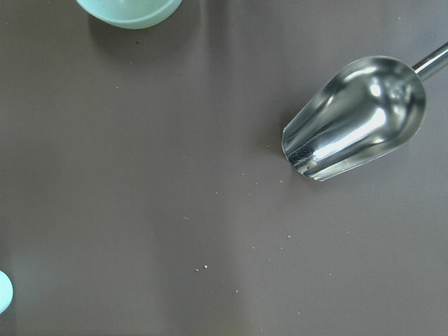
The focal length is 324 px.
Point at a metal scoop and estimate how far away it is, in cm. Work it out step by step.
Location: (357, 119)
Edge pixels: (350, 64), (389, 152)
Span in the image = sqrt((389 - 350)**2 + (152 - 64)**2) = 96 px
Actual span ~ 9.8 cm
Distance from the camera = focal length * actual span / span in the image = 324 * 9.8 / 96 = 33.1 cm
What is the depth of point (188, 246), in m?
0.376
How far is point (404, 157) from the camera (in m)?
0.357
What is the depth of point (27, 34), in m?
0.396
